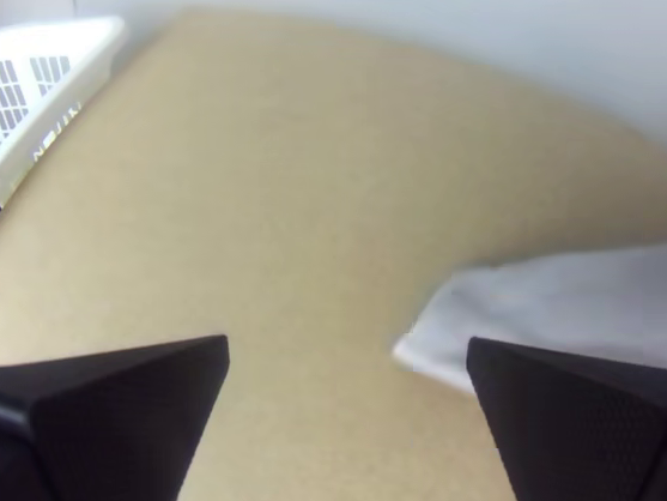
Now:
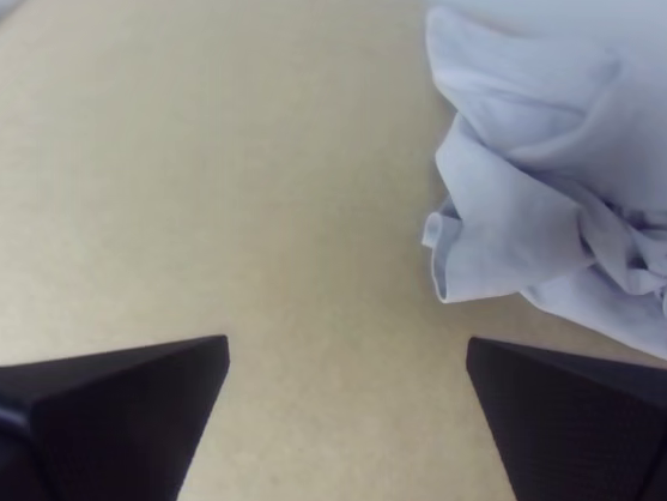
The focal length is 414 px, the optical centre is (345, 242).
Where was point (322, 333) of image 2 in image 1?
[474, 399]
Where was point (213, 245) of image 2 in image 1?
[385, 319]
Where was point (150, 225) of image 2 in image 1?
[327, 297]
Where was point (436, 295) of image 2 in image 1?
hidden
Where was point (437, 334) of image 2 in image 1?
hidden
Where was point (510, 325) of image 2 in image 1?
hidden
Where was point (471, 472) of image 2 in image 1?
out of view
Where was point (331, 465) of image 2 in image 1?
out of view
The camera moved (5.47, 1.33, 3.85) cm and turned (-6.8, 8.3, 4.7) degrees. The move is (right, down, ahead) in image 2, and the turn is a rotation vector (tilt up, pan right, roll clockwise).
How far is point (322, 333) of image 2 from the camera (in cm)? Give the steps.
Same point in image 1: (474, 399)
Lens distortion: too large to triangulate
Depth by eye ≈ 18.3 cm
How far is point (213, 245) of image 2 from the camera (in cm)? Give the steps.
Same point in image 1: (385, 319)
Lens distortion: small
With the camera's turn undone = (385, 319) rotated by (6.8, -8.3, -4.7) degrees = (329, 268)
Shift in x = 329 − 213 = 116 px
Pixels from centre = 329 − 345 = -16 px
Depth = (focal length × move right − pixels from centre × move ahead) / shift = (414 × 5.47 − (-16) × 3.85) / 116 = (2264.58 − (-61.6)) / 116 = 2326.18 / 116 = 20.1 cm
